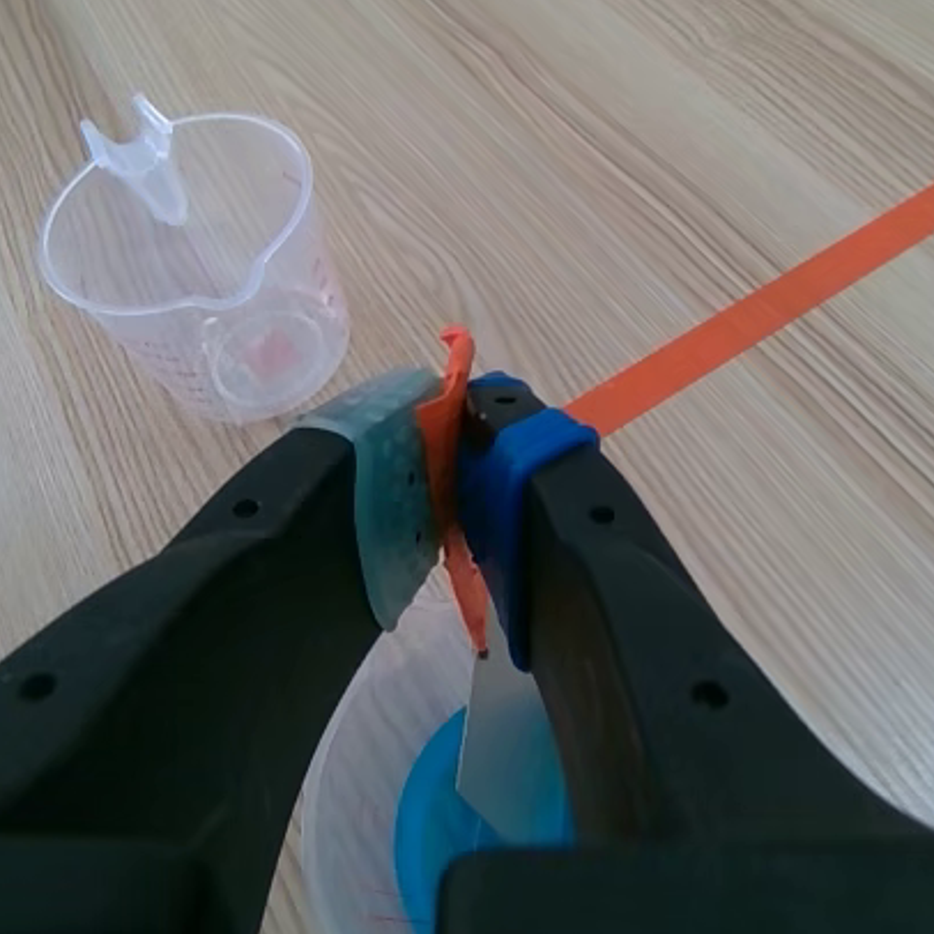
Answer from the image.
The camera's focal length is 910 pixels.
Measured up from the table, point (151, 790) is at 21.6 cm.
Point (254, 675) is 20.4 cm above the table.
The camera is 28.6 cm above the table.
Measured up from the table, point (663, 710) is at 21.9 cm.
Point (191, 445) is 0.0 cm above the table.
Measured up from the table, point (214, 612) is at 21.4 cm.
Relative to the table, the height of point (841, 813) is 22.3 cm.
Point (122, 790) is 21.9 cm above the table.
